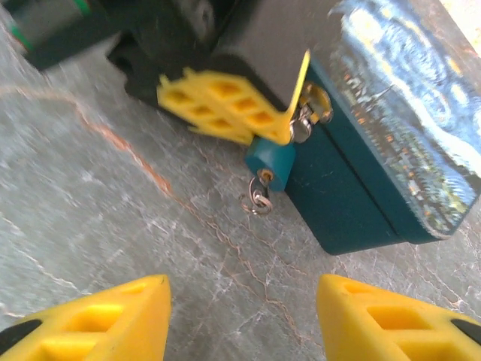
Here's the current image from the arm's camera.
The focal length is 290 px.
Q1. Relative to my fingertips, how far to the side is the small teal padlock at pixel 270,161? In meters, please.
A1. The arm's lateral step to align the jaws with the small teal padlock at pixel 270,161 is 0.013 m right.

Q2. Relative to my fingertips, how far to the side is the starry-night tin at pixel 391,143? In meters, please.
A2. The arm's lateral step to align the jaws with the starry-night tin at pixel 391,143 is 0.069 m right.

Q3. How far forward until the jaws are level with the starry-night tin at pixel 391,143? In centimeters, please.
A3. Counting only the direction the gripper points, the starry-night tin at pixel 391,143 is ahead of the jaw tips by 6.3 cm.

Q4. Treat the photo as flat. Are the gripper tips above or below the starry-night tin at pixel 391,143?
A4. The gripper tips appear below the starry-night tin at pixel 391,143 in the photo.

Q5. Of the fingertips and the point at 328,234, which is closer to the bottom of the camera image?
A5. The fingertips are closer to the bottom edge than the point at 328,234.

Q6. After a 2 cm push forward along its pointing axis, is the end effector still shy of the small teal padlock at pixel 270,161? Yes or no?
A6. yes

